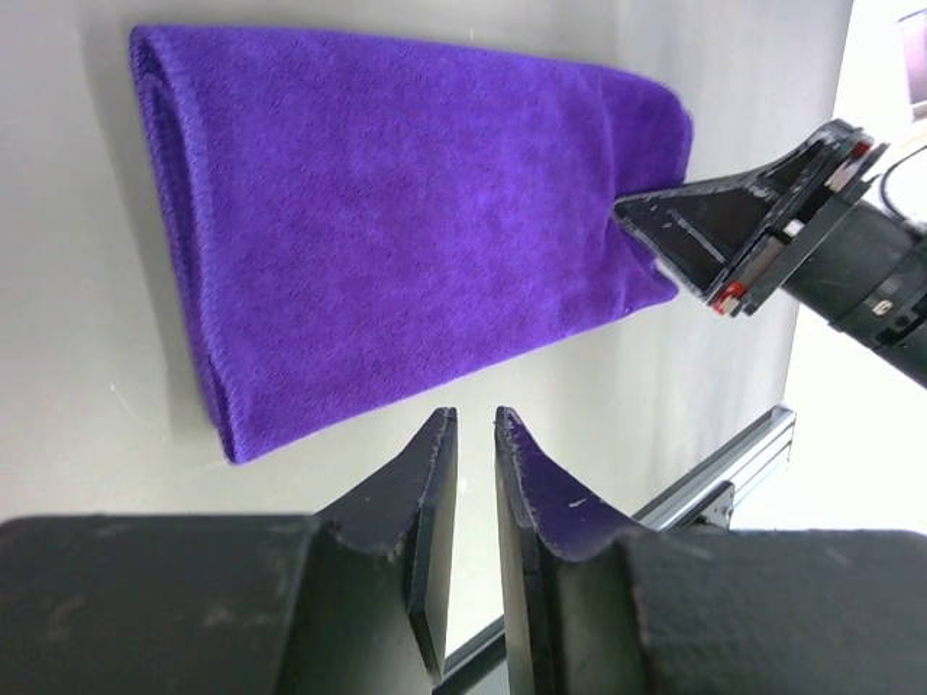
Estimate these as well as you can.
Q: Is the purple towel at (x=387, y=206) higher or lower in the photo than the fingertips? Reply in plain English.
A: The purple towel at (x=387, y=206) is higher in the photo.
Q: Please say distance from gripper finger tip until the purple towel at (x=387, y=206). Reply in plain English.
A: The gap between the jaw tips and the purple towel is about 11.3 centimetres.
